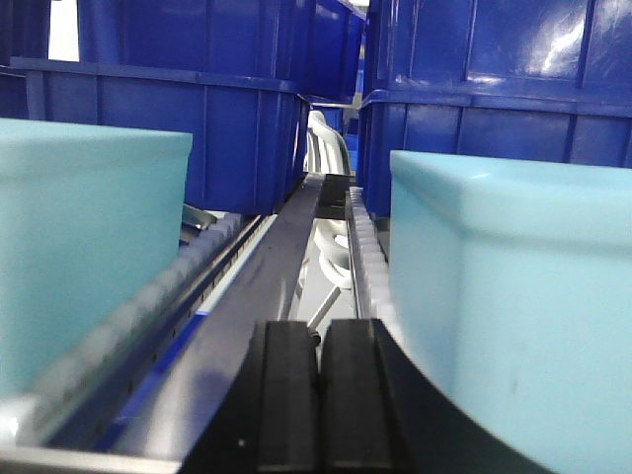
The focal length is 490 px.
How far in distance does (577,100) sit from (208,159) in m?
0.436

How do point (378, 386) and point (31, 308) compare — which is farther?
point (31, 308)

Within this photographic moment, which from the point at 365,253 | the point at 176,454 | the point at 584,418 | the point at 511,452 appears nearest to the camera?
the point at 511,452

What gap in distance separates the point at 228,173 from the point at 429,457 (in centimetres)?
56.0

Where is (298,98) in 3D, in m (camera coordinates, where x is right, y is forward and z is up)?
(-0.024, 0.694, 0.175)

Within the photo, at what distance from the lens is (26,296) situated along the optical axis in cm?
23.3

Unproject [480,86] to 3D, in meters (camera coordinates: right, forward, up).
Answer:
(0.197, 0.588, 0.162)

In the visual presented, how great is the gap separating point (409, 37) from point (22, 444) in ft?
1.826

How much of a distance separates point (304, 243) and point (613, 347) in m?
0.394

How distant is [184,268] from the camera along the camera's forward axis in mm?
414

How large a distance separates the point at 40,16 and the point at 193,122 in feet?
1.530

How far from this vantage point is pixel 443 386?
22.1cm

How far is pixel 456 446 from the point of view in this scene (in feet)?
0.230

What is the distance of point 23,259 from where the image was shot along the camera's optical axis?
0.217 m

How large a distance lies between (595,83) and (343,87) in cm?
50.6

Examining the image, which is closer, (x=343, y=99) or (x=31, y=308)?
(x=31, y=308)

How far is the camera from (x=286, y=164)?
64.1cm

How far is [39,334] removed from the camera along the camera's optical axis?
0.807 ft

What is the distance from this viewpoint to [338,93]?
3.152ft

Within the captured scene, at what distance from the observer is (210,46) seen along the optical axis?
2.125ft

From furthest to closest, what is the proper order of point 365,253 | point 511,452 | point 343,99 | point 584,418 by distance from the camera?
point 343,99, point 365,253, point 584,418, point 511,452

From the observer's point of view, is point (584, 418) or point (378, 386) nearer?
point (378, 386)

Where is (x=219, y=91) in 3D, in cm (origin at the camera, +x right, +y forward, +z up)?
(-11.3, 57.9, 15.4)
